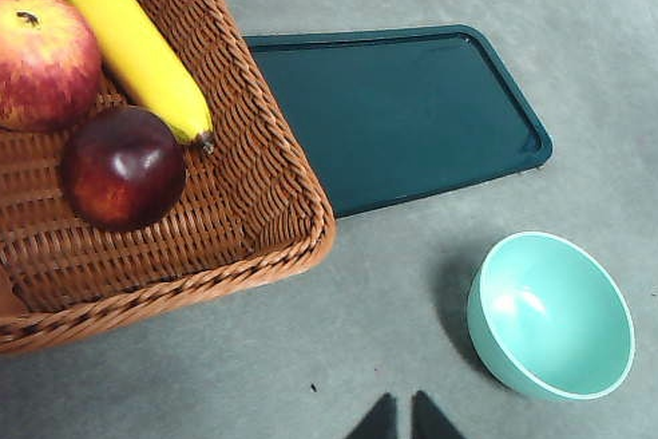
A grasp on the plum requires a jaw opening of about 0.066 m.
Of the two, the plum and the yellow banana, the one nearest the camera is the plum.
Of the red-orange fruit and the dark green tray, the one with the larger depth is the dark green tray.
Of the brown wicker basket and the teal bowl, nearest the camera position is the brown wicker basket.
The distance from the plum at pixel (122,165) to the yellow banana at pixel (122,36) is 0.105 m.
